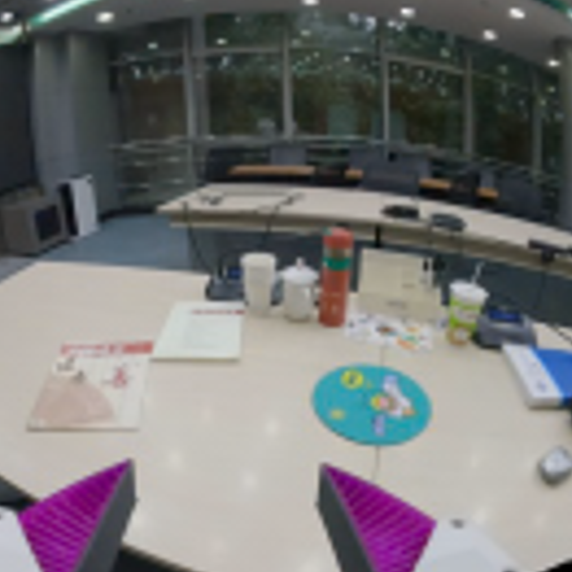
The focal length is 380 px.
the table at (2, 386) / the blue round mat at (373, 403) distance: 2.5 ft.
the spot at pixel (325, 45) or the table at (2, 386) nearer camera: The table at (2, 386).
the blue round mat at (373, 403) depth (from camera): 2.1 ft.
the spot at pixel (24, 120) depth from viewpoint: 11.9 ft.
the spot at pixel (24, 120) → the spot at pixel (421, 50) length: 17.8 ft.
nearest pick (the spot at pixel (434, 482), the spot at pixel (421, 50)): The spot at pixel (434, 482).
estimated 3D distance, the spot at pixel (76, 242) to the spot at pixel (325, 45): 13.9 ft.
the spot at pixel (76, 242) camera range: 13.3 ft.
